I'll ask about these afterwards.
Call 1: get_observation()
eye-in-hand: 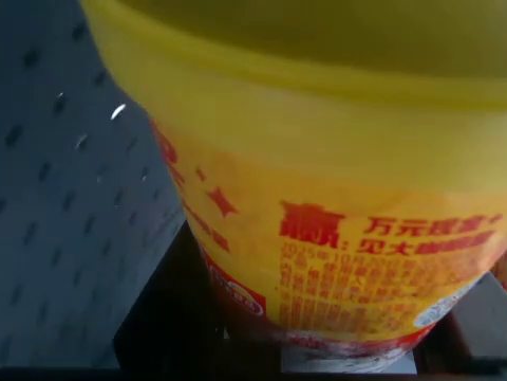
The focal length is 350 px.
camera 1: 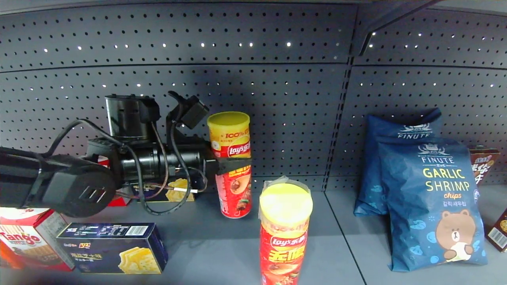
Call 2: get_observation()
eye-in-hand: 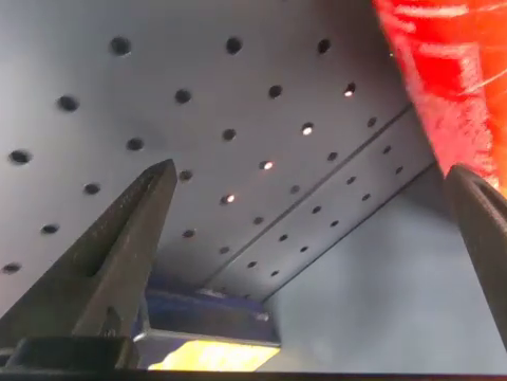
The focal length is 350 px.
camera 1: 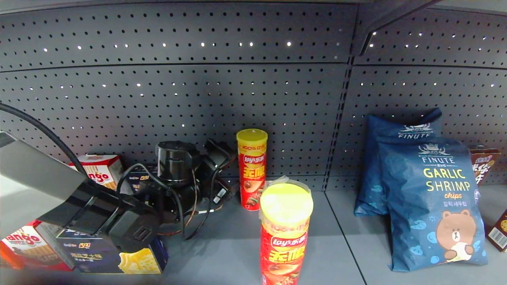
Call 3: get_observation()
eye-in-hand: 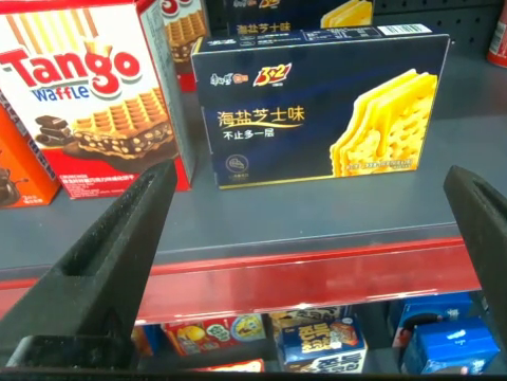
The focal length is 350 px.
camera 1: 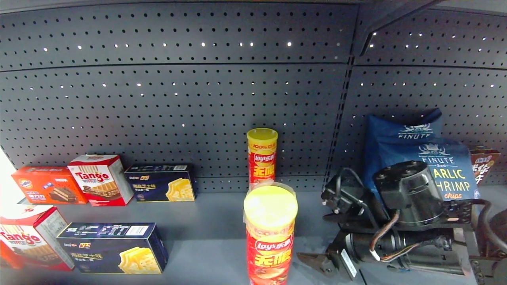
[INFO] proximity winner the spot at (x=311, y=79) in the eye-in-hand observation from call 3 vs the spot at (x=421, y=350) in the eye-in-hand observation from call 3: the spot at (x=311, y=79) in the eye-in-hand observation from call 3
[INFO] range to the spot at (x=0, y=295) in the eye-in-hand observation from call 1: 17.5 centimetres
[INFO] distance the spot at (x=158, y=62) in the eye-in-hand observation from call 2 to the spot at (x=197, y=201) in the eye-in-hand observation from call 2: 6.2 centimetres
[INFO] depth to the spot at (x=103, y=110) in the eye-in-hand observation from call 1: 18.4 centimetres
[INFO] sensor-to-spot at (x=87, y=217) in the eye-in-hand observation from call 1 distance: 20.3 centimetres
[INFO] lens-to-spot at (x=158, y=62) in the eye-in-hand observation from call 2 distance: 11.0 centimetres
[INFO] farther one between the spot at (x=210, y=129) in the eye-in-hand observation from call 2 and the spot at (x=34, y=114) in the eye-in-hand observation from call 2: the spot at (x=210, y=129) in the eye-in-hand observation from call 2
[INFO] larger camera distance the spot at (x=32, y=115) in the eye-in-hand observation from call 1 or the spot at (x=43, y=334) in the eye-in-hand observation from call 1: the spot at (x=43, y=334) in the eye-in-hand observation from call 1
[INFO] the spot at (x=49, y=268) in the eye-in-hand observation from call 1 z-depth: 19.4 centimetres
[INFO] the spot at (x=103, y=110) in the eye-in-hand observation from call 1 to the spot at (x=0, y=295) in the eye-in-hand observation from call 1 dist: 10.1 centimetres
